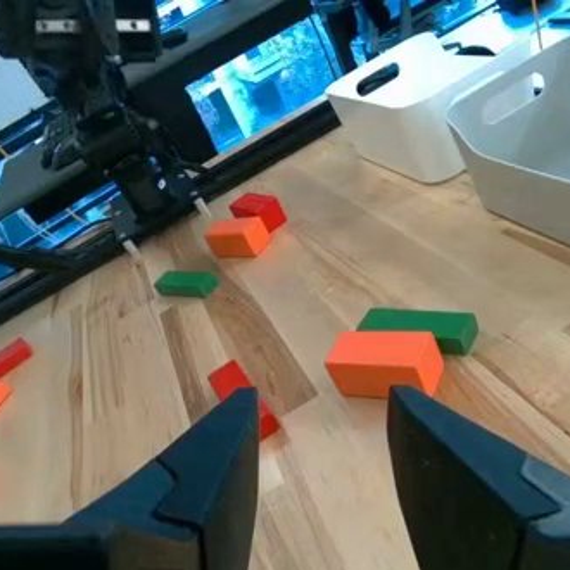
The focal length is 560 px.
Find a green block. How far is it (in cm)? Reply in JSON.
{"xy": [451, 327], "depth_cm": 34.0}
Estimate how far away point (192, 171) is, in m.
0.805
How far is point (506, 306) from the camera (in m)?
0.355
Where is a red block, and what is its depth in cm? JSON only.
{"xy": [14, 354], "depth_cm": 61.6}
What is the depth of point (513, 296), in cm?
35.9
